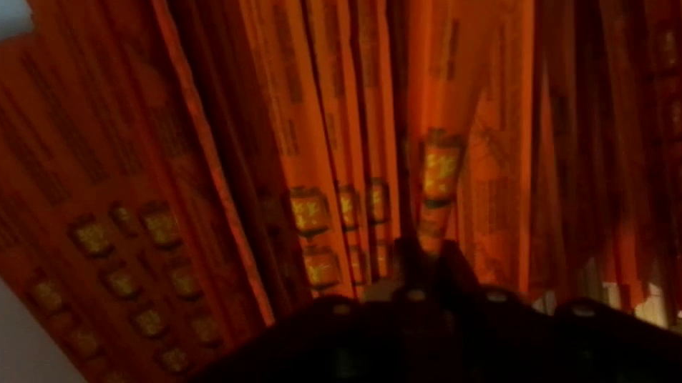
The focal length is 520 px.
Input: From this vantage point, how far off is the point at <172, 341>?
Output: 26.0 centimetres.
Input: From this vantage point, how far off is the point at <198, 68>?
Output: 19.6 centimetres.
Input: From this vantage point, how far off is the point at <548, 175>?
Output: 20.3 centimetres.
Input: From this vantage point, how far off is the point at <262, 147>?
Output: 21.1 centimetres.
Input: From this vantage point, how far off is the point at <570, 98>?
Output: 19.6 centimetres.
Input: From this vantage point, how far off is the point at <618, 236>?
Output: 22.4 centimetres.
